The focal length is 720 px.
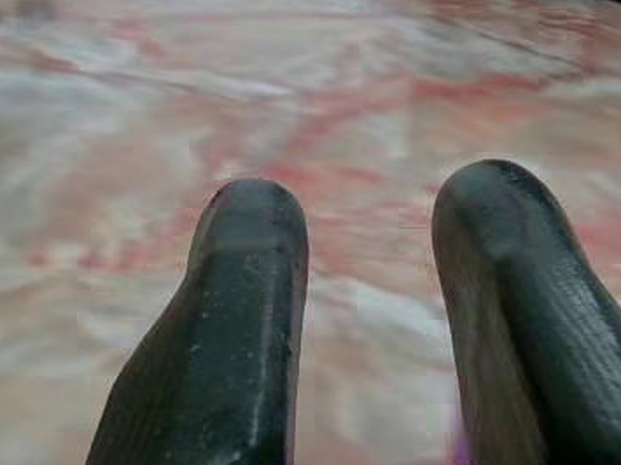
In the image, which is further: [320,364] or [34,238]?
[34,238]

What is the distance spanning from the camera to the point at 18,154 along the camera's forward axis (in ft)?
1.369

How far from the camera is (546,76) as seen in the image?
64.3 centimetres

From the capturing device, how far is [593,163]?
0.482 meters

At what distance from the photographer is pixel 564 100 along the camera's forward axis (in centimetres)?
58.9

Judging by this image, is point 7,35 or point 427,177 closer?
point 427,177

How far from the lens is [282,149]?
17.90 inches

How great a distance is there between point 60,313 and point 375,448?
0.143 metres

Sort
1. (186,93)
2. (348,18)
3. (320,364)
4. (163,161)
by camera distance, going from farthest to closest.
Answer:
(348,18) > (186,93) > (163,161) > (320,364)

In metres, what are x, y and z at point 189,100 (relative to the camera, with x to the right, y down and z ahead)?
(-0.088, -0.096, 0.509)

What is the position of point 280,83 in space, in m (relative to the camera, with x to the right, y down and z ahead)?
(-0.024, -0.119, 0.559)

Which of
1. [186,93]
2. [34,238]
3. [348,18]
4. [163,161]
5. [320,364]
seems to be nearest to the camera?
[320,364]

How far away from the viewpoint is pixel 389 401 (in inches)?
10.80

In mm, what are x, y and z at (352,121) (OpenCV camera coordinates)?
(30, -80, 506)

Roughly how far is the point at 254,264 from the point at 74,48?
1.835ft

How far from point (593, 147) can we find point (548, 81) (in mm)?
147

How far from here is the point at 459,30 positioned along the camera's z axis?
0.767 metres

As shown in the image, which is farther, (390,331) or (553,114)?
(553,114)

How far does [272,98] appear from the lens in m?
0.528

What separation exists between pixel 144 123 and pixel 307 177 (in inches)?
4.91

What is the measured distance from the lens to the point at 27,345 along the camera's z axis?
286mm

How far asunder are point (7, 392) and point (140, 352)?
22.1 centimetres

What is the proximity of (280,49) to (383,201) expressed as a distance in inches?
10.99
